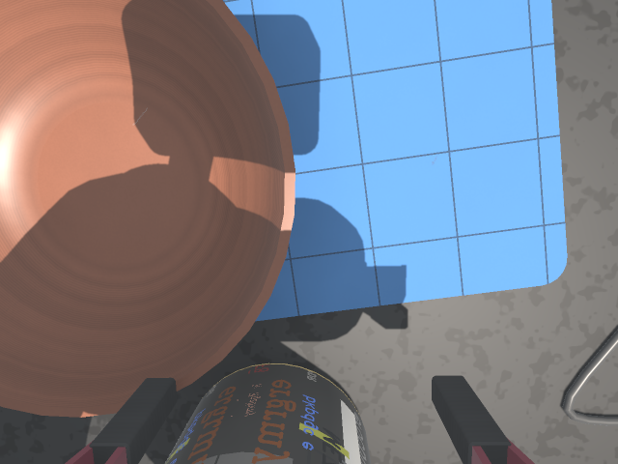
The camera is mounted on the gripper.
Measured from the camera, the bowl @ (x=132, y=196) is 14.9 cm away.
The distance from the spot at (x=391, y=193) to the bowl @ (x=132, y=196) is 9.8 cm.
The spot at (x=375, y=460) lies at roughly 16.5 cm from the camera.
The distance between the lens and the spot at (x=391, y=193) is 14.9 cm.
